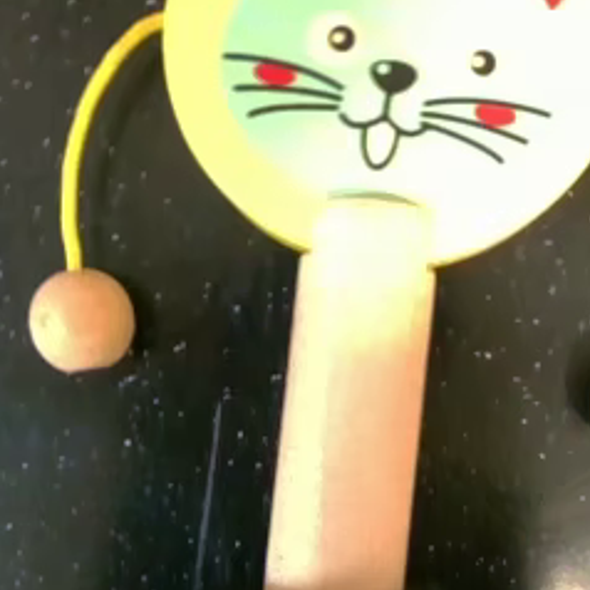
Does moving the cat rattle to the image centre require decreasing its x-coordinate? yes
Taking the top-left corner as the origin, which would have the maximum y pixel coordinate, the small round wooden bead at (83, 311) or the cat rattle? the small round wooden bead
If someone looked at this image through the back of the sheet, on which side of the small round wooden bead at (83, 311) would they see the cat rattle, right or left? left
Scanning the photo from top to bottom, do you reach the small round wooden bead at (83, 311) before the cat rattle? no
